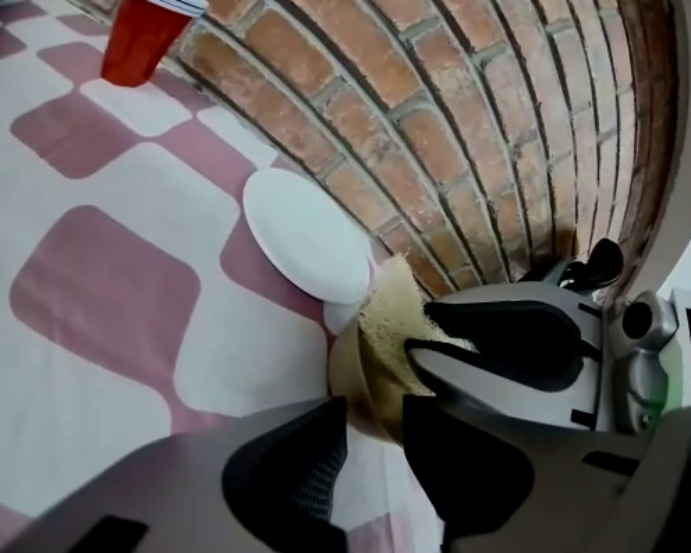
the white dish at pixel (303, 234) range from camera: 0.206 m.
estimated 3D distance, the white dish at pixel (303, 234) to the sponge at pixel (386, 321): 0.130 m.
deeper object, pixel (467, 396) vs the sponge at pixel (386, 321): The sponge at pixel (386, 321).
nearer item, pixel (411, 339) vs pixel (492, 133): Pixel (411, 339).
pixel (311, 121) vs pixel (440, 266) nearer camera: Pixel (311, 121).
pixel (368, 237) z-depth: 0.346 m.
